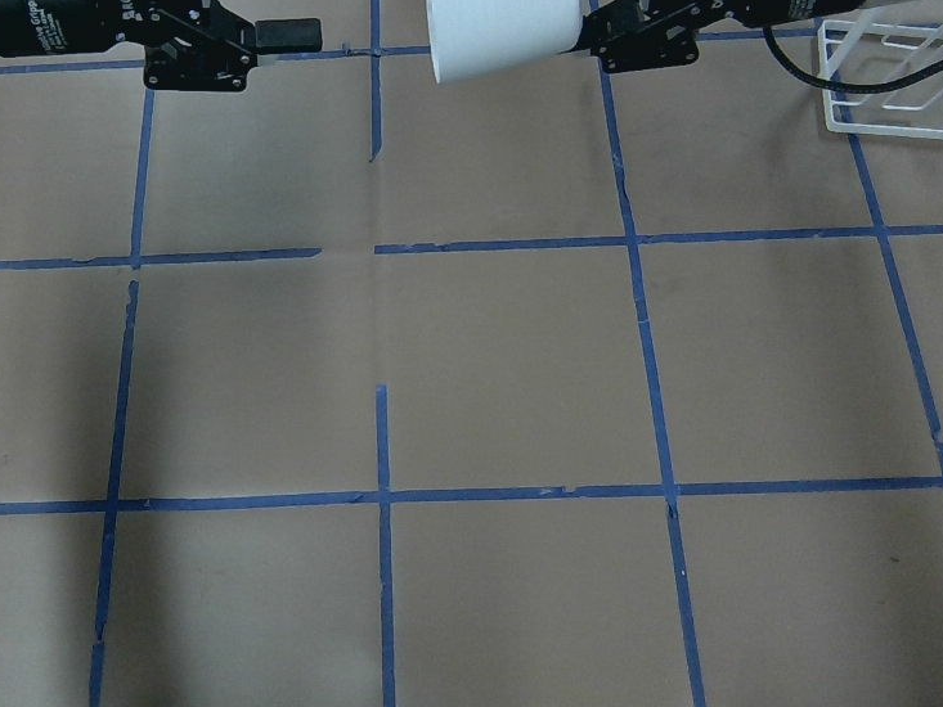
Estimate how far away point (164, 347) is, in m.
0.857
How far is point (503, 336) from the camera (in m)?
0.839
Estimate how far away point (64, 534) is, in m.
0.791
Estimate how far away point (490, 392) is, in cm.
82.1
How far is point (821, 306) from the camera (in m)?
0.835
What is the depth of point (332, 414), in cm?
81.9
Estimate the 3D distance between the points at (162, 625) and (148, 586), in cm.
3.6
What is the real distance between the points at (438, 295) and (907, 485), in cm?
43.5
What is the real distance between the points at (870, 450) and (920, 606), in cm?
12.7
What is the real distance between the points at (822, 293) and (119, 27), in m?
0.683
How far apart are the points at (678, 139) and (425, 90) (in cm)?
26.4
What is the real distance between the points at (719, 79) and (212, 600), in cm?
71.9
